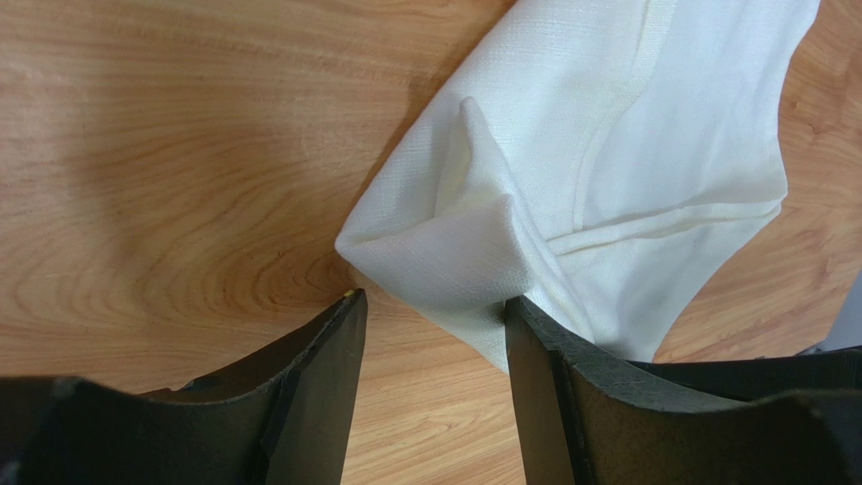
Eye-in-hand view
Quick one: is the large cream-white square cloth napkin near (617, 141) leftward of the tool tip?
no
